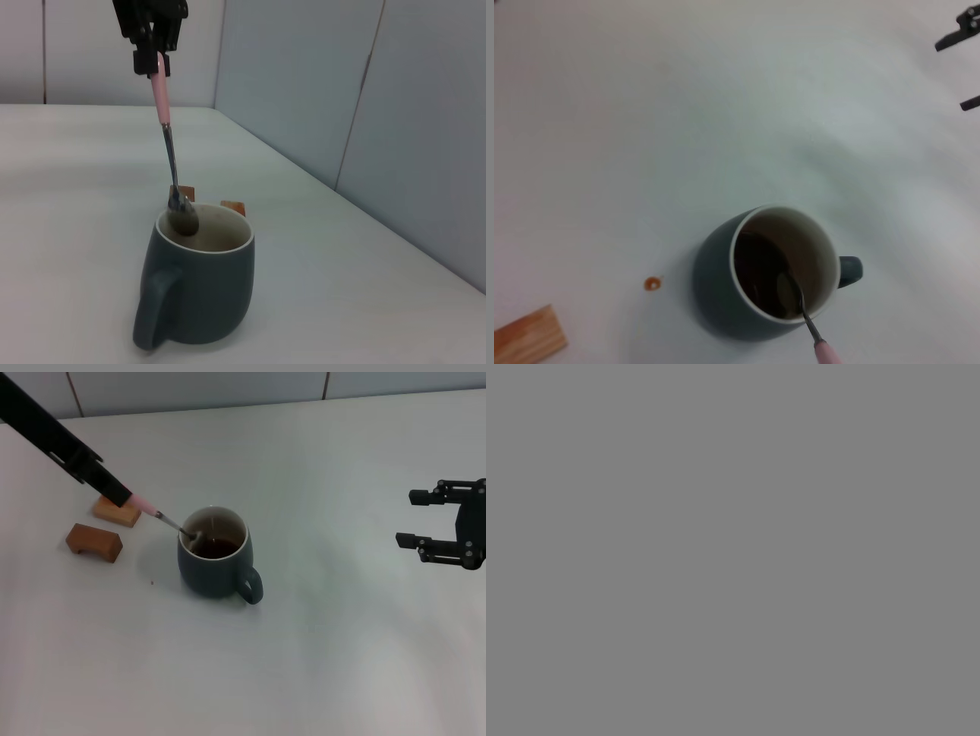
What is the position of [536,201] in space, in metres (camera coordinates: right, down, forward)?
(-0.144, 0.013, 0.344)

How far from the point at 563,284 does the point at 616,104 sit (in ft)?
0.51

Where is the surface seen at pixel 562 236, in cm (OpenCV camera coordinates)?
(-12.4, 3.8, 34.1)

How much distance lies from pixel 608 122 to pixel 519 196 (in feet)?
0.30

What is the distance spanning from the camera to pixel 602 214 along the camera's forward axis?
1.169 ft

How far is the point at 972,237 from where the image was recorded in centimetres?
47.0

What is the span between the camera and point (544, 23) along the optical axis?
1.308 ft

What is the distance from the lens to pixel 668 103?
1.350ft

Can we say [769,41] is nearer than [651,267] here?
No

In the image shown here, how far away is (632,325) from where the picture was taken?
0.34 metres

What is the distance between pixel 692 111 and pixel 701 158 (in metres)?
0.05

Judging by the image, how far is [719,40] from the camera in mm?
456

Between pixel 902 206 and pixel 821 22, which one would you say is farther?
pixel 821 22

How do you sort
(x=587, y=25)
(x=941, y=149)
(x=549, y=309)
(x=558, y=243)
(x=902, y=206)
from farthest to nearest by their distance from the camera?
(x=941, y=149) → (x=902, y=206) → (x=587, y=25) → (x=558, y=243) → (x=549, y=309)

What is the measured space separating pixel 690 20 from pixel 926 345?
0.37 m

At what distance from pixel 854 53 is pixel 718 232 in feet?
0.93

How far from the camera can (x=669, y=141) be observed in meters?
0.40

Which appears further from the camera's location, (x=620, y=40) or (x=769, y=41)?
(x=769, y=41)

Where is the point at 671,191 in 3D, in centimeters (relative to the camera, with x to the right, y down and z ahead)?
(-5.0, 0.7, 38.2)

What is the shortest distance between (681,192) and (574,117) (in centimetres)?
10.6

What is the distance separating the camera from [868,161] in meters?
0.46

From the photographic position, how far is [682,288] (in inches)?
14.03

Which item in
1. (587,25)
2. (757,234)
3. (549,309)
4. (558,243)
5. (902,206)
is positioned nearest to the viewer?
(549,309)
